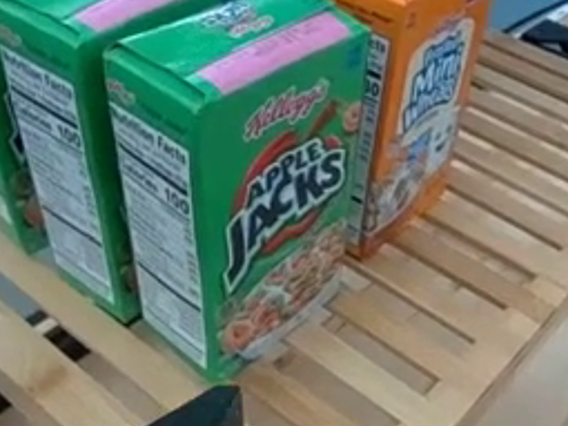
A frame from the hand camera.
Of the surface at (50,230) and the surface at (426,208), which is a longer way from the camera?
The surface at (426,208).
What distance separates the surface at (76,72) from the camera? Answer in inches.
Around 8.7 inches.
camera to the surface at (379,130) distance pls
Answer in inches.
Around 10.9 inches.
